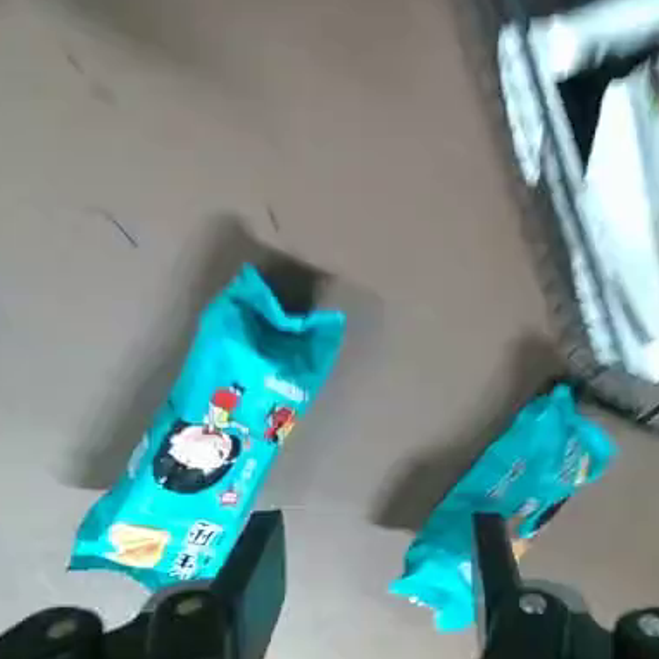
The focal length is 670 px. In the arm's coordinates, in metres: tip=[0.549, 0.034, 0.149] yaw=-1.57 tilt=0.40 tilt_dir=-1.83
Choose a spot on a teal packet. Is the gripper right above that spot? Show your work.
Teal packet: at (168, 523)
Where the gripper would land: (291, 398)
Gap right in the image: about -0.047 m
Gap up in the image: about -0.041 m
Image right, in the arm's axes = (cos(yaw), sin(yaw)) = (cos(-1.57), sin(-1.57)) = (0.001, -1.000)
Image up, in the arm's axes = (-sin(yaw), cos(yaw)) = (1.000, 0.001)
Move = gap right * image right + gap up * image up = -0.047 * (0.001, -1.000) + (-0.041) * (1.000, 0.001) = (-0.041, 0.047) m
New position = tip + move = (0.549, 0.034) + (-0.041, 0.047) = (0.508, 0.081) m
Length of the move = sqrt((-0.041)^2 + 0.047^2) = 0.062 m
Lined up (within 0.02 m)? 0.062 >= 0.02, so no
